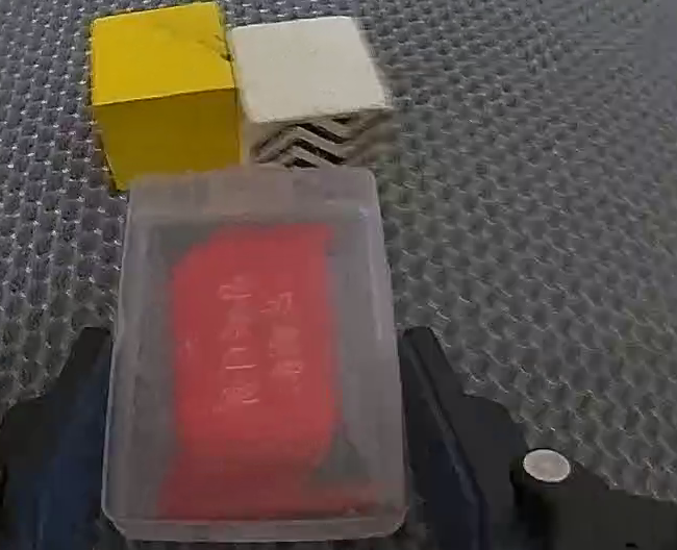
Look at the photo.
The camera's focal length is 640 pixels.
Has point column 436, row 159 got more than 90 mm of space between it and the camera? Answer yes or no. -> Yes
Has point column 73, row 58 got more than 220 mm of space between it and the camera? Answer yes or no. -> No
Has point column 122, row 173 got more than 310 mm of space between it and the camera? Answer yes or no. -> No
Has point column 251, row 278 got more than 50 mm of space between it and the camera? Answer yes or no. -> Yes
Has point column 153, row 529 got more than 40 mm of space between it and the camera? Answer yes or no. -> Yes
Has point column 491, row 139 got more than 100 mm of space between it and the camera? Answer yes or no. -> Yes
